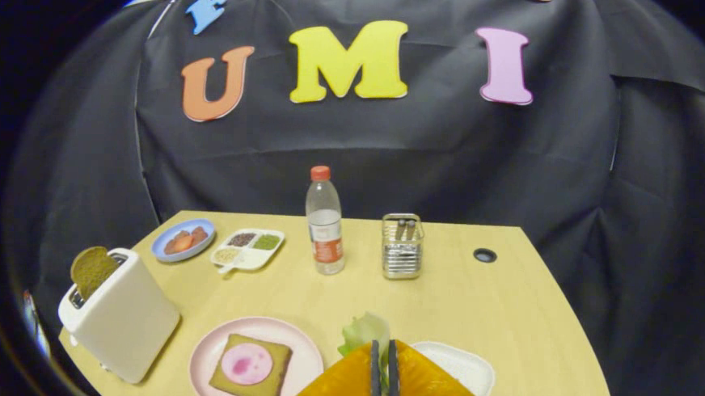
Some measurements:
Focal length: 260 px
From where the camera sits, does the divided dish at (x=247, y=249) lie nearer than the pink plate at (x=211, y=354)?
nope

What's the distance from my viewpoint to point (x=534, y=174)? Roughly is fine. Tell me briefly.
Around 0.69 meters.

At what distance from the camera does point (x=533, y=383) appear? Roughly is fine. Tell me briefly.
Roughly 0.19 meters from the viewpoint.

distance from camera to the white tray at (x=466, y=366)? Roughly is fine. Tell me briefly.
About 0.25 meters.

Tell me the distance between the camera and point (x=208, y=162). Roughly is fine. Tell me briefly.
Somewhere near 0.86 meters.

